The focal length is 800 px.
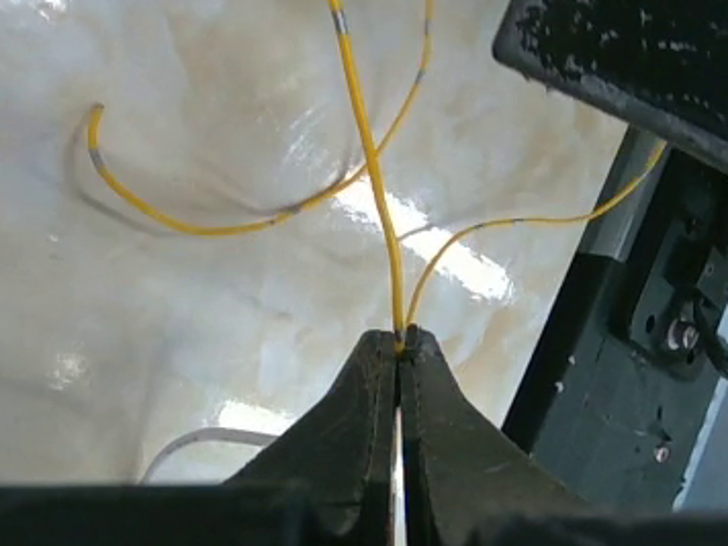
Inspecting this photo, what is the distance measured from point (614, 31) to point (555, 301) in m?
0.179

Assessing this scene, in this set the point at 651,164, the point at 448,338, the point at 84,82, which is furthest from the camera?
the point at 651,164

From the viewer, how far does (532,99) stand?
0.767ft

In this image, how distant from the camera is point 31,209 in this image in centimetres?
14.7

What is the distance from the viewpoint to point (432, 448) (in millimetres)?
90

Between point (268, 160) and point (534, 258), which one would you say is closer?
point (268, 160)

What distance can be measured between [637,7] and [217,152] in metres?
0.094

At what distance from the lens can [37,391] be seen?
155 mm

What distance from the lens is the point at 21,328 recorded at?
15.0cm

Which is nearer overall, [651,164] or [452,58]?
[452,58]

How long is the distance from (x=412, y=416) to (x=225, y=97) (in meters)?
0.093

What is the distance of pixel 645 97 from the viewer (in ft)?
0.351

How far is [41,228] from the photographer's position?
0.488 feet

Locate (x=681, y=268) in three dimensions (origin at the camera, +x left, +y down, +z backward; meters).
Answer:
(-0.120, -0.002, -0.295)

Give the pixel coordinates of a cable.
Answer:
(344, 64)

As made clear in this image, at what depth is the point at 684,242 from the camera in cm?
29.2

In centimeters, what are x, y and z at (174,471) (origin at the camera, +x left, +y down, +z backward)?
(4.2, 4.4, -17.9)

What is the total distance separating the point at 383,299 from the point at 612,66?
11.3 centimetres
